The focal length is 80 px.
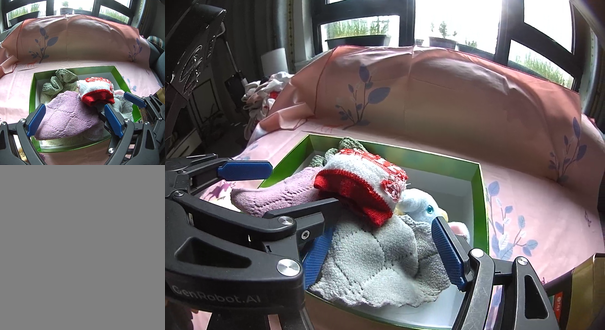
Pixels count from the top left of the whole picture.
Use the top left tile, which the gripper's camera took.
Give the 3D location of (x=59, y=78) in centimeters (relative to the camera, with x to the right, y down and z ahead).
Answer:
(-6.0, -1.1, 20.2)

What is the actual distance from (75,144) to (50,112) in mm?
90

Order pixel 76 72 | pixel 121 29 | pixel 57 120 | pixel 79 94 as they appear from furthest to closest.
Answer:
pixel 121 29, pixel 76 72, pixel 79 94, pixel 57 120

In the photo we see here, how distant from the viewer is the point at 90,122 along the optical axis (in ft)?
0.36

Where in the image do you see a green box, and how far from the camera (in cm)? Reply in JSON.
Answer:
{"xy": [32, 101], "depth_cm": 15.4}

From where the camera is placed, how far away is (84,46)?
372 mm

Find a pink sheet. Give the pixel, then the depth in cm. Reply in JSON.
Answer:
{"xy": [88, 44], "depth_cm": 37.0}

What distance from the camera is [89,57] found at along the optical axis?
0.40m

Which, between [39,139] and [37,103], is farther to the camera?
[37,103]

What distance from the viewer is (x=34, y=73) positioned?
189mm

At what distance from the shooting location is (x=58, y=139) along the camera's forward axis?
0.14 m

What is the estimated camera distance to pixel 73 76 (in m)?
0.21

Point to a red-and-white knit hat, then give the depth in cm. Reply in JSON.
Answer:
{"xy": [96, 91], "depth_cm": 12.1}

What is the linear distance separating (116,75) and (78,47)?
235mm

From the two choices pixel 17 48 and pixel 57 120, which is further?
pixel 17 48

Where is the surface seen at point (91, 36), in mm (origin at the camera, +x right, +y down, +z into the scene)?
(51, -235, 352)

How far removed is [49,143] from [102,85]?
0.619 ft

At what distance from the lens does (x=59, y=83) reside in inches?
7.97

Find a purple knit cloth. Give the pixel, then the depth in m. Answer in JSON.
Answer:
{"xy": [68, 114], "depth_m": 0.109}

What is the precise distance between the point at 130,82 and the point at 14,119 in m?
0.50

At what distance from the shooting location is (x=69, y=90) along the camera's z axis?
21.2 cm
